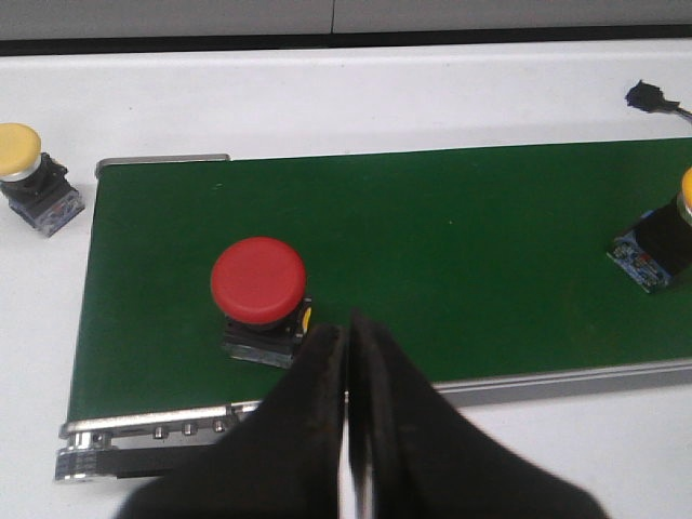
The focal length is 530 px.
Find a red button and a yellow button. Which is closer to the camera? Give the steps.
Red button: pixel (257, 275), depth ≈ 22.8 cm
Yellow button: pixel (20, 143), depth ≈ 31.9 cm
Depths: 22.8 < 31.9
Answer: red button
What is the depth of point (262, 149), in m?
0.420
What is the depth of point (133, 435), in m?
0.259
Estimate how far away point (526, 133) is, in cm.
44.7
